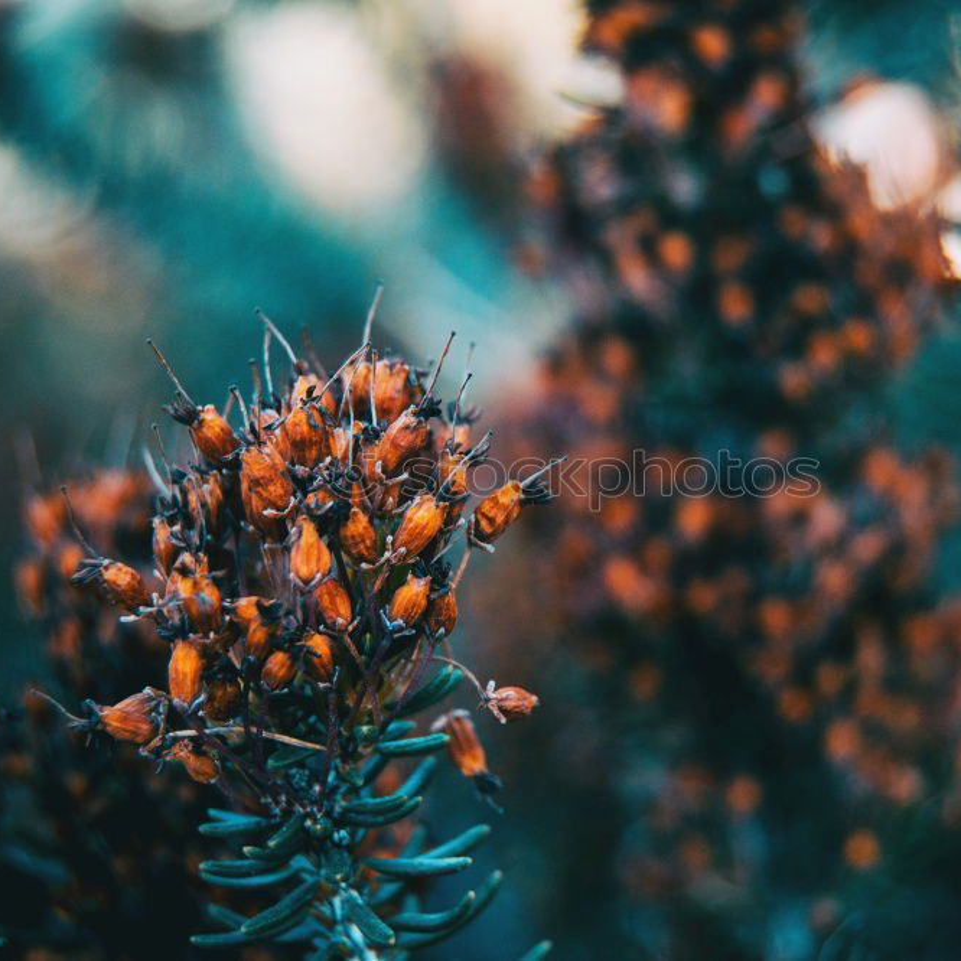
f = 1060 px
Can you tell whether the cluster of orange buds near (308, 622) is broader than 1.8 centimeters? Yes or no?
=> yes
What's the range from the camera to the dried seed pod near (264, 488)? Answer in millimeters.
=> 78 millimeters
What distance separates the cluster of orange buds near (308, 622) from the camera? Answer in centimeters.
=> 7.6 centimeters
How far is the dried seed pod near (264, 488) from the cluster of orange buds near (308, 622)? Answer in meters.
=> 0.010 meters
